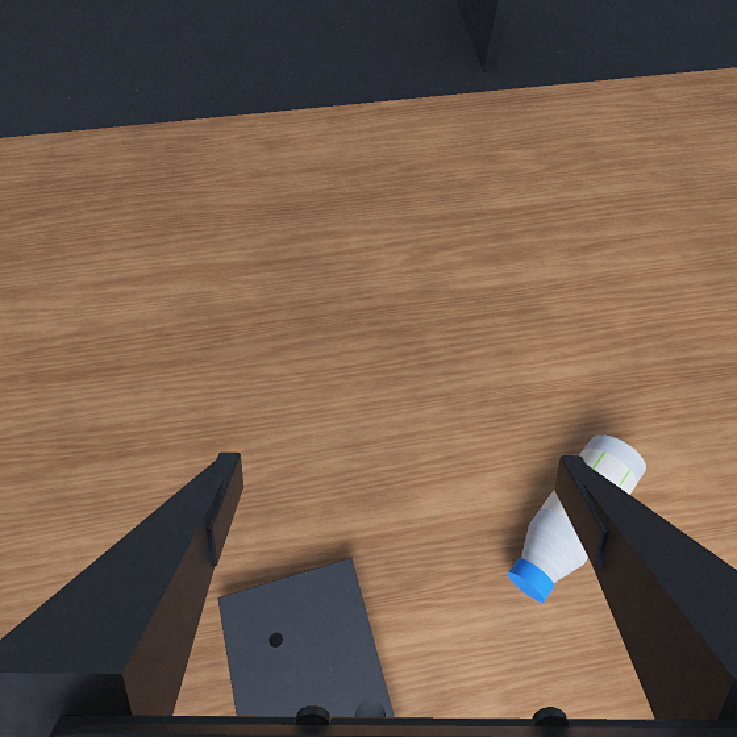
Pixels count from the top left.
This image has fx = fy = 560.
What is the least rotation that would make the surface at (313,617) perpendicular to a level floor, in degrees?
90

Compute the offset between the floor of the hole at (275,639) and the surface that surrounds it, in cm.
0.9

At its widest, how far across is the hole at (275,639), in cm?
1.0

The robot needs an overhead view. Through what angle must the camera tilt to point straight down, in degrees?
27

